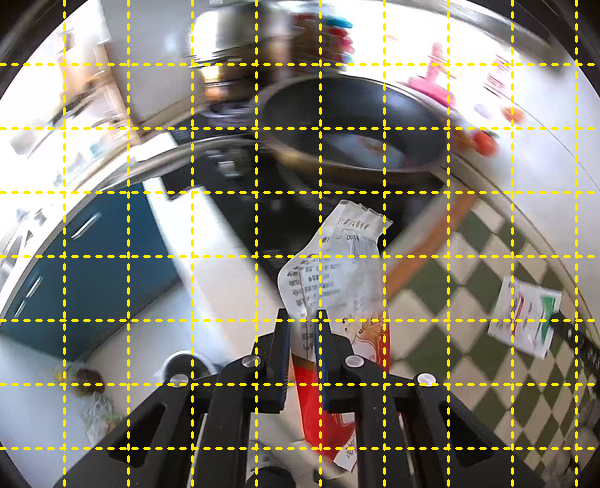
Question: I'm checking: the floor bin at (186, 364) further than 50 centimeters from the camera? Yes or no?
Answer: yes

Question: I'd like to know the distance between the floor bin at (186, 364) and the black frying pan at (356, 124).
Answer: Roughly 105.8 centimeters.

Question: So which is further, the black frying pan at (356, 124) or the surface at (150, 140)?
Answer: It would be the surface at (150, 140).

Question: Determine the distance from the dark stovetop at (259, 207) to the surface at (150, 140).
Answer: Close to 53.2 centimeters.

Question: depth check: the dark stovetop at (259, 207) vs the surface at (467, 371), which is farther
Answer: Looks like the dark stovetop at (259, 207).

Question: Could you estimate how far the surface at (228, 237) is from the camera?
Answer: Looks like 37.5 centimeters.

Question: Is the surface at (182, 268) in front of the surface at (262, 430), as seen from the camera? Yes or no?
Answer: yes

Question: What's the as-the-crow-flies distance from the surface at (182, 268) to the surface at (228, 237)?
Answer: I get 9.5 centimeters.

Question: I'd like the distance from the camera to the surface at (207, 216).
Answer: It's 40.2 centimeters away.

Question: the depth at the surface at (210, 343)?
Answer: It's about 101.2 centimeters away.

